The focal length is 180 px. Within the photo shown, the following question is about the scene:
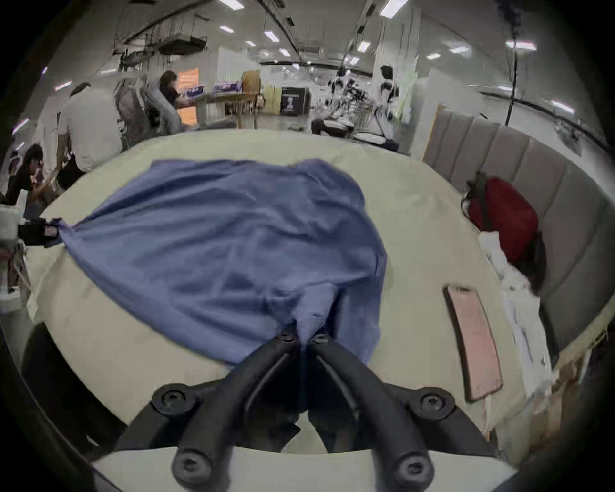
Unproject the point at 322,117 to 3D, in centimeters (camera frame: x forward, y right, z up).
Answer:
(301.1, 29.3, 253.0)

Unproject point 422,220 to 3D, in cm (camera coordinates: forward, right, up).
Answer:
(32.5, 23.6, 5.3)

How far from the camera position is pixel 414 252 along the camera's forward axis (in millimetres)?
249

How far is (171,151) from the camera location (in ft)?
1.741

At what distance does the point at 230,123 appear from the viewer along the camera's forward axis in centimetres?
107.9

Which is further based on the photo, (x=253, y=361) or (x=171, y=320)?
(x=171, y=320)

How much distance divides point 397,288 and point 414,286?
3.0 centimetres

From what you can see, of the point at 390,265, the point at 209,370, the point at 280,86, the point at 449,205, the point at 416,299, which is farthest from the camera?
the point at 280,86

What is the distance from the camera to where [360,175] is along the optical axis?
1.459ft

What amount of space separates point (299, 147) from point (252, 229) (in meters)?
0.507

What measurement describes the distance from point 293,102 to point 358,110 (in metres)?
4.106

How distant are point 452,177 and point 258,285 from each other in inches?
35.13

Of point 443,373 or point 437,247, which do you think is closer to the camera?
point 443,373

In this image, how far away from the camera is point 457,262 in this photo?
0.245 metres

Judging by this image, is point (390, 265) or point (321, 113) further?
point (321, 113)

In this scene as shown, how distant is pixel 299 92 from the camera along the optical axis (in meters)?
5.203

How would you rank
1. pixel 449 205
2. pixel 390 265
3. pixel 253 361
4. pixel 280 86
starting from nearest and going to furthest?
pixel 253 361, pixel 390 265, pixel 449 205, pixel 280 86

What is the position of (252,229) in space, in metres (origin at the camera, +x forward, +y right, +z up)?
(0.208, -0.064, 0.020)

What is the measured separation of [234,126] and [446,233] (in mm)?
1462

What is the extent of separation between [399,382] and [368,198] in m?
0.320

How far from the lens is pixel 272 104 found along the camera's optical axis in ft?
18.102

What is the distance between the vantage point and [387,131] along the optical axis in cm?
228.8

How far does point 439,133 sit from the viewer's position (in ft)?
2.177
